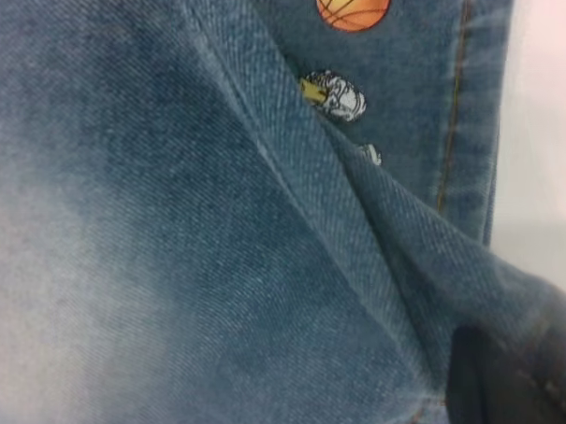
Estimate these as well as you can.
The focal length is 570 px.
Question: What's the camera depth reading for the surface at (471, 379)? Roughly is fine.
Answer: 103 mm.

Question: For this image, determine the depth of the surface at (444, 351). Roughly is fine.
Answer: 130 mm.

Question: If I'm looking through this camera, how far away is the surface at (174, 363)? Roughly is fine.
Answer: 160 mm.

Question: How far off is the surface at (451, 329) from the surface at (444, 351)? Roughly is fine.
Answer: 5 mm.

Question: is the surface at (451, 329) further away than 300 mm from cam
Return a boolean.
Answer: False

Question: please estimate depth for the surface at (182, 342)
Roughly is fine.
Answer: 159 mm.

